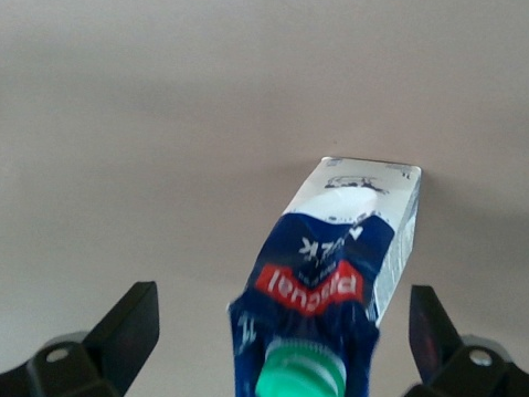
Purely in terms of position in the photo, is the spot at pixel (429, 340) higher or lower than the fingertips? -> lower
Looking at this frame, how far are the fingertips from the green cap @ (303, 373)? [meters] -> 0.028 meters
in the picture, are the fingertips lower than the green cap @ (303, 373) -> no
